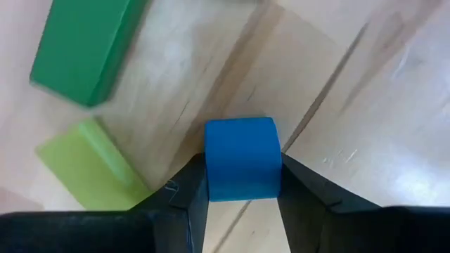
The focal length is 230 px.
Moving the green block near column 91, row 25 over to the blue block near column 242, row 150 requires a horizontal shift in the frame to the right.
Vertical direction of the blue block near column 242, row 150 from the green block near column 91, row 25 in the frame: down
